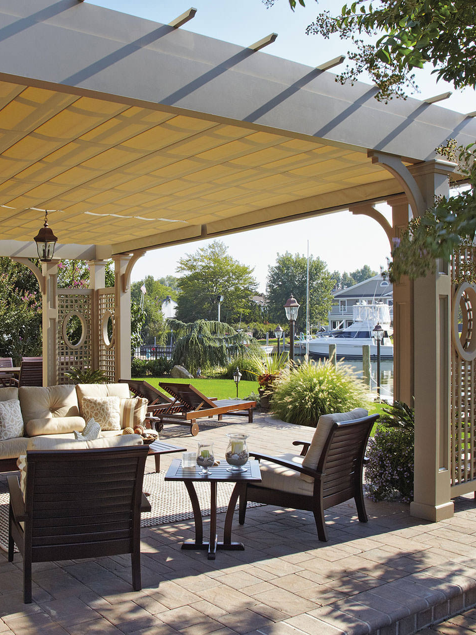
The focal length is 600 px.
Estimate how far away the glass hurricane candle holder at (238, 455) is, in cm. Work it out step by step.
Opposite edges: (236, 433), (236, 472)
True size ≈ 27.7 cm
Size in pixels = 472 - 433 = 39 px
Depth = focal length × true size / size in pixels = 600 × 27.7 / 39 = 426.2 cm
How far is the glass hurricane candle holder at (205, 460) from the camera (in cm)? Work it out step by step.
Opposite edges: (205, 441), (205, 476)
True size ≈ 24.5 cm
Size in pixels = 476 - 441 = 35 px
Depth = focal length × true size / size in pixels = 600 × 24.5 / 35 = 420.0 cm
